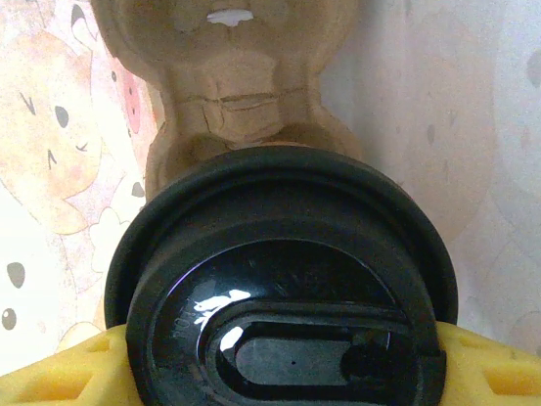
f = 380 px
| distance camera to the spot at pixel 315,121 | 17.2 centimetres |
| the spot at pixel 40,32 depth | 12.6 centimetres |
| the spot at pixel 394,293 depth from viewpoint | 7.6 centimetres |
